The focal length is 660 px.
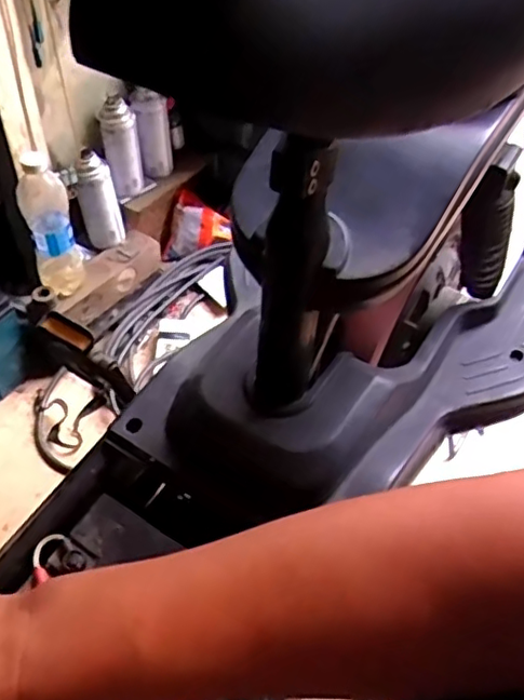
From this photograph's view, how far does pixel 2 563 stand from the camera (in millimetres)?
526

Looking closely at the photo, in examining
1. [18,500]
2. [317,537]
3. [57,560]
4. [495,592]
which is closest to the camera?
[495,592]

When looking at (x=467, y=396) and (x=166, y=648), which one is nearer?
(x=166, y=648)

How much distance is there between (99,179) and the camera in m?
1.033

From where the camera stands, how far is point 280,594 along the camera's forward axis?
0.896ft

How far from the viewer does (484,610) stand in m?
0.260

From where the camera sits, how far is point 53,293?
1003 millimetres

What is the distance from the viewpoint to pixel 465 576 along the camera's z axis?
10.26 inches

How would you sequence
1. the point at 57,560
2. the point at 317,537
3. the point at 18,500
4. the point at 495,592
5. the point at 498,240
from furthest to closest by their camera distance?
the point at 18,500, the point at 498,240, the point at 57,560, the point at 317,537, the point at 495,592

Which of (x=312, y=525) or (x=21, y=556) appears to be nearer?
(x=312, y=525)

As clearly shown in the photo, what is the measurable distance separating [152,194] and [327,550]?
99.6cm

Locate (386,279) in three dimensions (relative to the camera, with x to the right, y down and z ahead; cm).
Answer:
(8.5, -4.8, 45.6)

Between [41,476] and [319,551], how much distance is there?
2.486 ft

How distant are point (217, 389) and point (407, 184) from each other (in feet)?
0.764

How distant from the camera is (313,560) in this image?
0.276 metres

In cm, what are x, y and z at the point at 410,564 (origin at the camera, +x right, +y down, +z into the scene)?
(5.9, 8.6, 26.6)

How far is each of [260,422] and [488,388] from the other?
258mm

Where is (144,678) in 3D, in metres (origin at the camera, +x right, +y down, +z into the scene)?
(-0.048, 0.135, 0.271)

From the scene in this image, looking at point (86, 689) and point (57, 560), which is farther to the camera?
point (57, 560)

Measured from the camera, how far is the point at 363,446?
1.872 feet

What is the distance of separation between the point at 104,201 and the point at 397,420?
0.665 metres

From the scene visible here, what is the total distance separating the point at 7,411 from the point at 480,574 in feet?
3.010

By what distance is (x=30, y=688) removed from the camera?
10.55 inches
